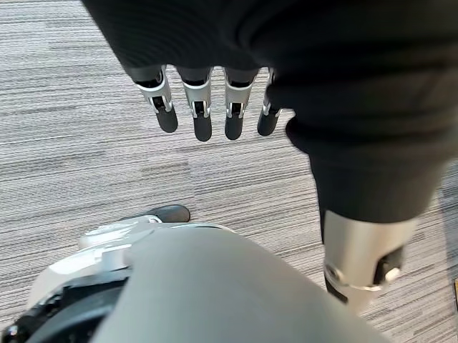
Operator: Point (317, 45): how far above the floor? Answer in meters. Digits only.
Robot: 0.549
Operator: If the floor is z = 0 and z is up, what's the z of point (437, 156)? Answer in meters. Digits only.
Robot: 0.549
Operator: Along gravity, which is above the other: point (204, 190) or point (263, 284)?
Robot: point (263, 284)
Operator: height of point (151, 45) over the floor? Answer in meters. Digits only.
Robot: 0.518
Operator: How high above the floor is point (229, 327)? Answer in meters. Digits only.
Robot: 0.522
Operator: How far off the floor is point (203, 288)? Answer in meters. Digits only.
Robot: 0.506
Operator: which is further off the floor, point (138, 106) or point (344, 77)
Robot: point (344, 77)
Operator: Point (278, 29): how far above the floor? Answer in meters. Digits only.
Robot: 0.546
